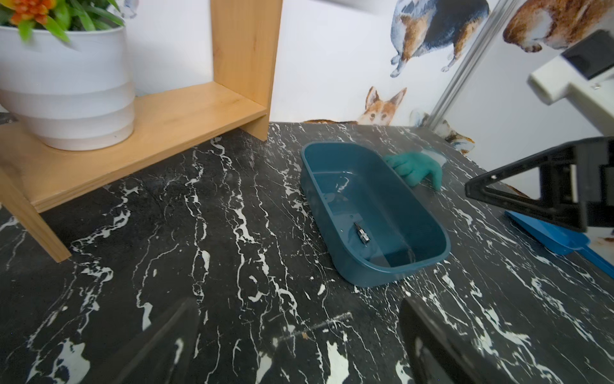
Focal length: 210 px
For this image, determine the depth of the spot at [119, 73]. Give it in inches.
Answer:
approx. 8.9 inches
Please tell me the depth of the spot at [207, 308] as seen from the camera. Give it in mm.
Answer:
approx. 229 millimeters
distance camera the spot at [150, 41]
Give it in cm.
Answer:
approx. 40.7 centimeters
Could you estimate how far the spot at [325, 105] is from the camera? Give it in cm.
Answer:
approx. 61.3 centimeters
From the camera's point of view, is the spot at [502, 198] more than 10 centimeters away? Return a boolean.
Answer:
true
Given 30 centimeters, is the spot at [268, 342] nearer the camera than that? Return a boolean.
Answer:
true
